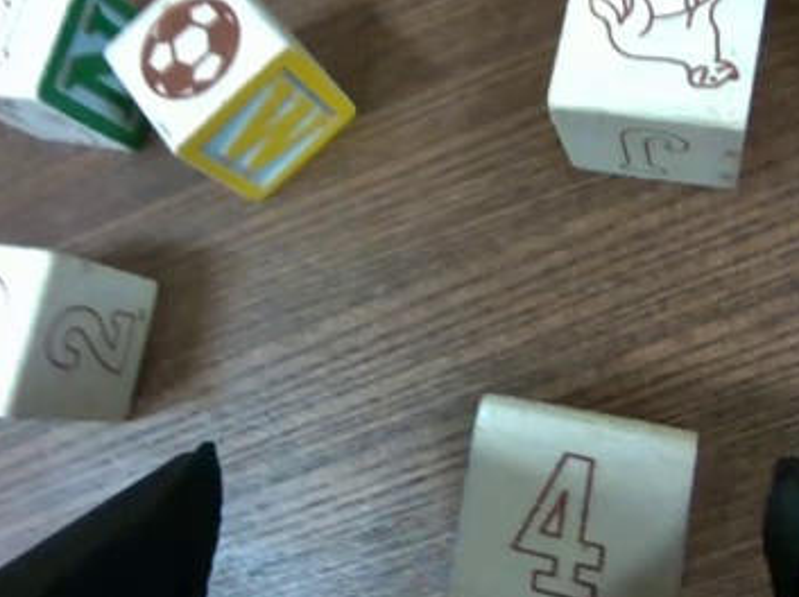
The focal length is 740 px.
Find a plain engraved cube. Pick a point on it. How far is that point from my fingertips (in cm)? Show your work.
Where the fingertips would meet: pixel (491, 491), depth ~ 9.5 cm
Plain engraved cube: pixel (30, 324), depth ~ 13.3 cm
Forward = object depth - fingertip depth = 13.3 - 9.5 = 3.8 cm
Right of the fingertips ~ -8.4 cm
Down from the fingertips ~ -1.6 cm
Distance = sqrt(forward**2 + right**2 + down**2) = sqrt(3.8**2 + (-8.4)**2 + (-1.6)**2) = 9.4 cm
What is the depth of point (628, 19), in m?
0.118
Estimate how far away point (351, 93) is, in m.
0.164
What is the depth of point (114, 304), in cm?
14.9
